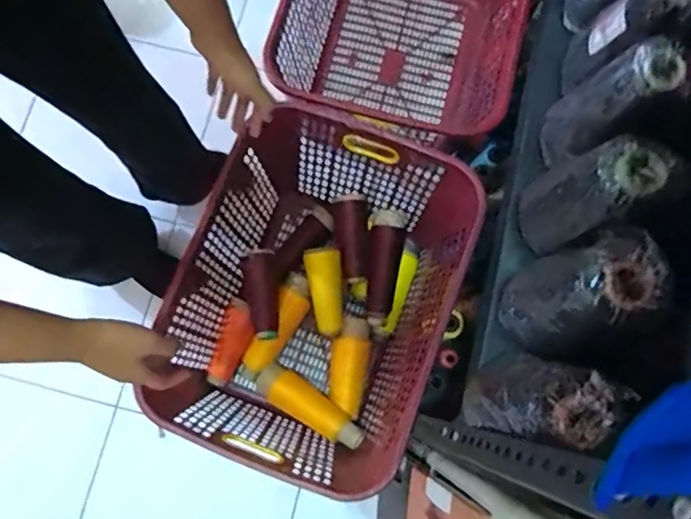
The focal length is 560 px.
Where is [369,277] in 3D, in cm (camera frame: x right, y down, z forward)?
(4.6, 3.5, 106.8)

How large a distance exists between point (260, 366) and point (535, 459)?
0.70 meters

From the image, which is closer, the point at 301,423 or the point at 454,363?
the point at 454,363

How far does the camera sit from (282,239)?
3.854 ft

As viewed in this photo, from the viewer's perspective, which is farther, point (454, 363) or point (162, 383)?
point (454, 363)

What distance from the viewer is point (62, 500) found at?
43.63 inches

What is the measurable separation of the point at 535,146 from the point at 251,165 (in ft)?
1.59

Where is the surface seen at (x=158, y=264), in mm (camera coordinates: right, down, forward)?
(-352, 9, 1031)

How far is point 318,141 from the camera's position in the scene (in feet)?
3.21

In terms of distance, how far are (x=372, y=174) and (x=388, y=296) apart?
0.23m

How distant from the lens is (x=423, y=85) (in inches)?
48.68

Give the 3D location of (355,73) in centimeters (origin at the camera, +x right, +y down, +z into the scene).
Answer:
(2.0, -41.1, 124.1)

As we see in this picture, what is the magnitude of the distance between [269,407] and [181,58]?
31.90 inches

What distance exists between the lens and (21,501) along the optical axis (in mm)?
1085

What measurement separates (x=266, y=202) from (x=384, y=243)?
0.25 metres

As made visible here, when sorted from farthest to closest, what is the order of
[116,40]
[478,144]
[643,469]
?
[478,144], [116,40], [643,469]

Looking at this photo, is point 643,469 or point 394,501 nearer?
point 643,469

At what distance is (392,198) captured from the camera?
1068 millimetres

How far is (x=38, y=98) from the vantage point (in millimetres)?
700

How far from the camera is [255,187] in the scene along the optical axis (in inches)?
40.21

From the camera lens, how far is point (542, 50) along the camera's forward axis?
748 millimetres

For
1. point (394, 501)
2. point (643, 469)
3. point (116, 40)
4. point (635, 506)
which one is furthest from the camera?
point (394, 501)

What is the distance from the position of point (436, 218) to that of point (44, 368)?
0.83m
